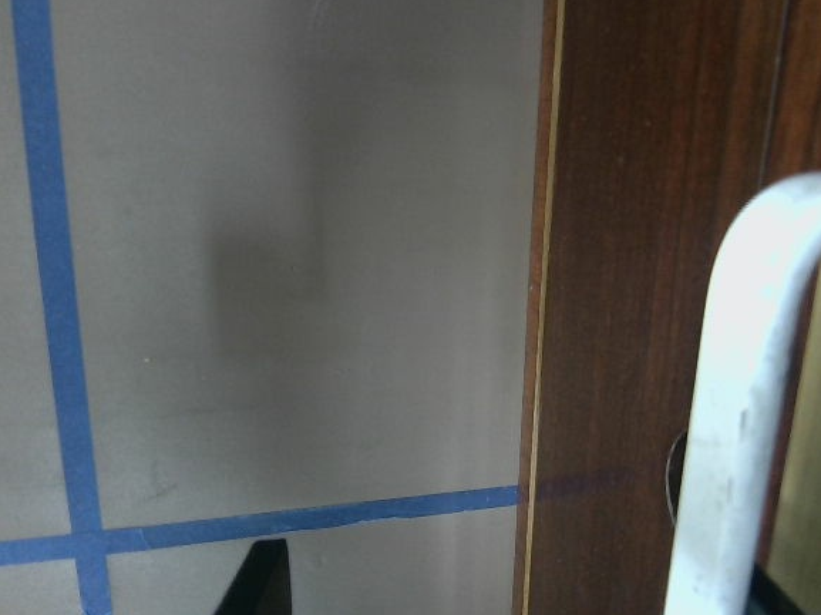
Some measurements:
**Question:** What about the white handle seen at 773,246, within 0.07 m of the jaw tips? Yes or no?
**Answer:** no

